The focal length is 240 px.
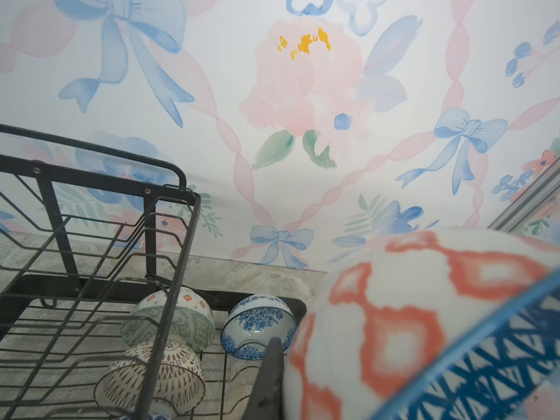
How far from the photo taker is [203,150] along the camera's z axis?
40.5 centimetres

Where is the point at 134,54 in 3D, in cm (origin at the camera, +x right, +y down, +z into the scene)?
(-18.9, -19.0, 32.5)

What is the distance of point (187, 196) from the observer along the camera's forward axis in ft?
0.857

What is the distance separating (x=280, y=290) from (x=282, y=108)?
13.40 inches

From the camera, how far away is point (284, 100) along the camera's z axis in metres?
0.371

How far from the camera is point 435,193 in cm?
49.3

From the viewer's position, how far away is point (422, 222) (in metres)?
0.538

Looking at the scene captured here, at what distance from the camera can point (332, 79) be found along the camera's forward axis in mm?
357

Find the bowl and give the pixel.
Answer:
(417,320)

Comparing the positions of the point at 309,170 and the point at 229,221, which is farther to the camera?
the point at 229,221

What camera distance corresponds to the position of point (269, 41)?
1.070 ft

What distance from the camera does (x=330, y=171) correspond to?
0.447m

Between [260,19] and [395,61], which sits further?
[395,61]

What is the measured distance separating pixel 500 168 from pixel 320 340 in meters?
0.619

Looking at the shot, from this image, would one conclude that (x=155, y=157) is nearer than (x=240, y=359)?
No

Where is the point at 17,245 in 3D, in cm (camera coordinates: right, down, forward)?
(-44.8, 5.7, 42.9)

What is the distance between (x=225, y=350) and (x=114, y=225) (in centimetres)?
31.2

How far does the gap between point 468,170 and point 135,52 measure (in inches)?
23.81
